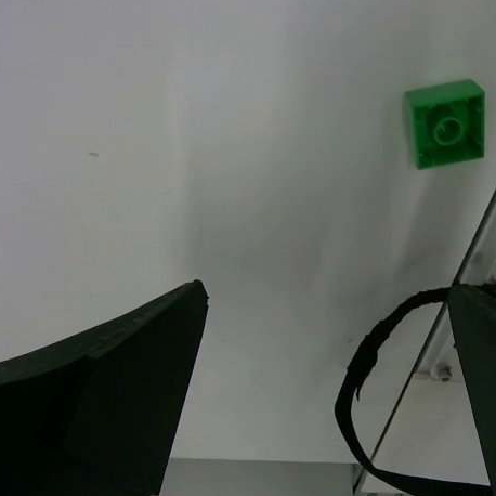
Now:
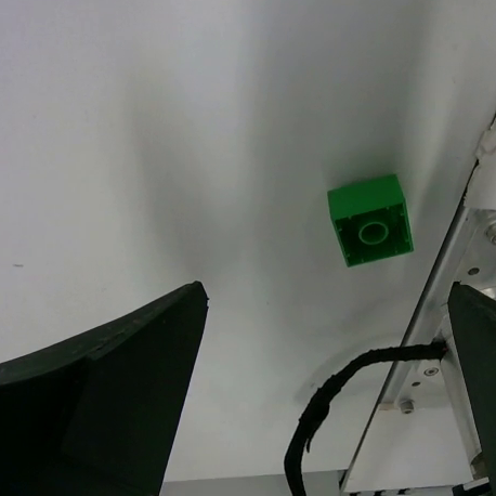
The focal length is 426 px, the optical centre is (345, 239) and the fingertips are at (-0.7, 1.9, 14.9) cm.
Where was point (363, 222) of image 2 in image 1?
[440, 117]
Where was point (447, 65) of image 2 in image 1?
out of view
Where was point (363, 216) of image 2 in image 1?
[443, 107]
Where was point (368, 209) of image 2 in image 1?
[449, 99]
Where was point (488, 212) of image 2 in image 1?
out of view
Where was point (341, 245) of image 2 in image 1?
[415, 141]
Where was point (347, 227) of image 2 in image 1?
[426, 118]
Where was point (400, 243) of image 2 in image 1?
[472, 146]
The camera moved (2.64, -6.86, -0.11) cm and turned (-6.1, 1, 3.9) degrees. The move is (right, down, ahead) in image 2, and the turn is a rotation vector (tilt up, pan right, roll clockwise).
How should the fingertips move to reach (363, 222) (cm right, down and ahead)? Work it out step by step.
Match in image 1: (440, 117)
Lens distortion: small
Without the rotation = (440, 117) rotated by (6.1, -1, -3.9) degrees = (425, 61)
Shift in y = 61 - 222 = -161 px
Pixels from centre = 61 - 239 = -178 px
Depth = (focal length · move down - pixels from centre · move ahead) / shift = (426 · (-6.86) - (-178) · (-0.11)) / (-161) = (-2922.36 - 19.58) / (-161) = -2941.94 / (-161) = 18.3 cm
Right of the camera = (x - centre x) · depth / focal length = (363 - 345) · 18.3 / 426 = 0.8 cm
Down from the camera = (y - centre y) · depth / focal length = (222 - 239) · 18.3 / 426 = -0.7 cm
From the fingertips = (right, down, depth) - fingertips = (0.8, -0.7, 18.3) - (-0.7, 1.9, 14.9) = (1.5, -2.6, 3.4) cm
Between the fingers? no
